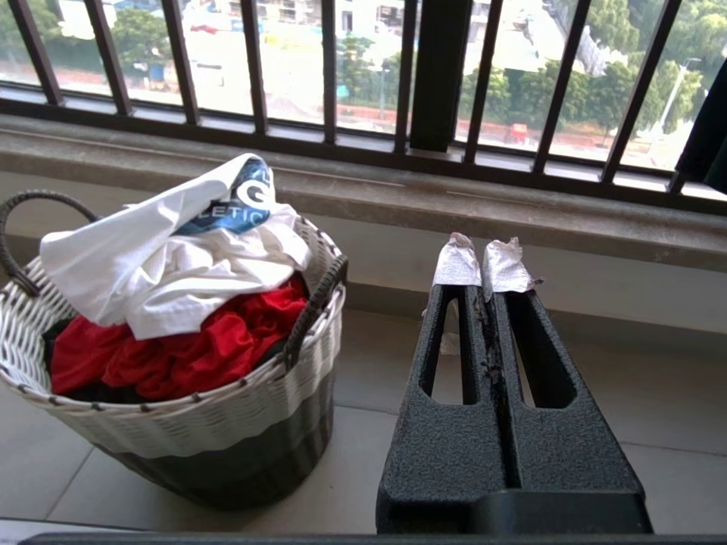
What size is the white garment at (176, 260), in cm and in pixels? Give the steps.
True span ≈ 25.9 cm
Opposite edges: (70, 304), (295, 212)
Span in the image = sqrt((295 - 70)^2 + (304 - 212)^2) = 243 px
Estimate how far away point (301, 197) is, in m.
0.875
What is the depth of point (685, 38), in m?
0.808
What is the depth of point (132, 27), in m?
0.858
